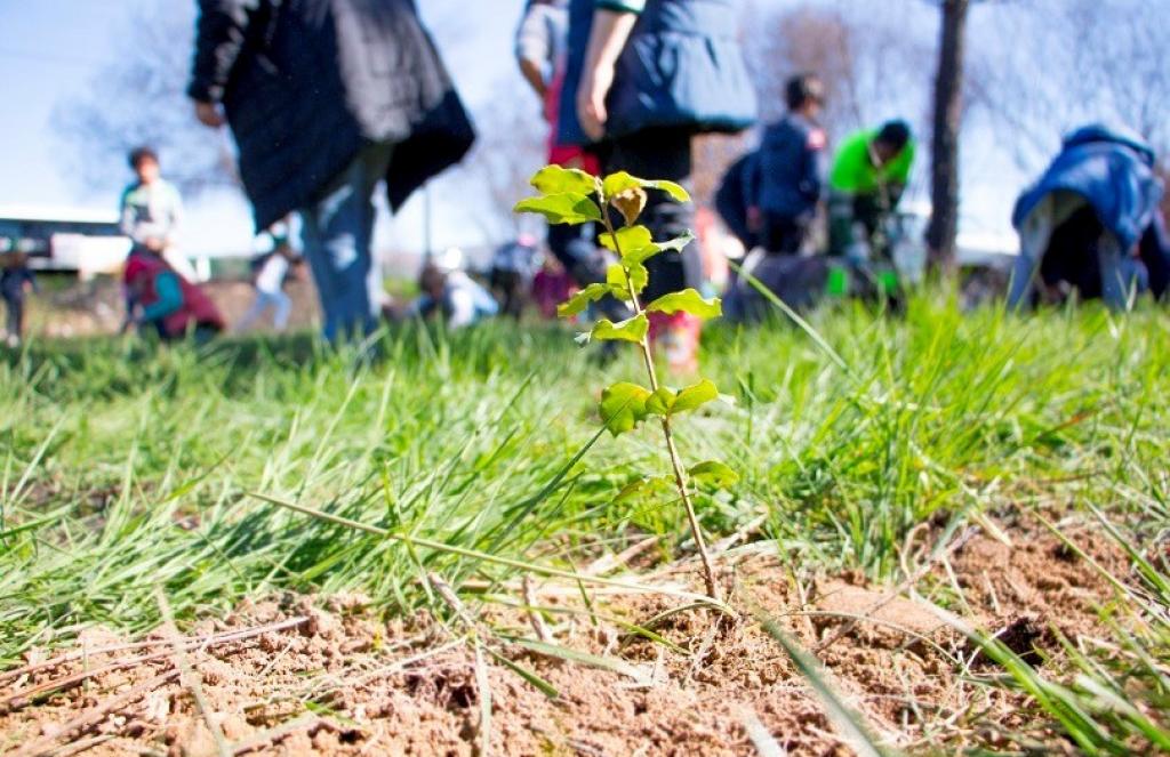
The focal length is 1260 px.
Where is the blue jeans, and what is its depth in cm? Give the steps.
Position in the image: (347, 247)
Edges: (341, 338), (361, 149)
Span in pixels = sqrt((361 - 341)^2 + (338 - 149)^2) = 190 px
Physical span: about 64.7 cm
Depth = focal length * physical span / span in pixels = 1260 * 64.7 / 190 = 429.1 cm
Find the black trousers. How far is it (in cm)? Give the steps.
Position in the image: (660, 203)
Edges: (646, 129), (679, 290)
Span in pixels = sqrt((679 - 646)^2 + (290 - 129)^2) = 164 px
Physical span: about 49.8 cm
Depth = focal length * physical span / span in pixels = 1260 * 49.8 / 164 = 382.6 cm
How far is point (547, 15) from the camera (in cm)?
447.2
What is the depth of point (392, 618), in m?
2.206
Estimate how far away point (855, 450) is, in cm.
247.9
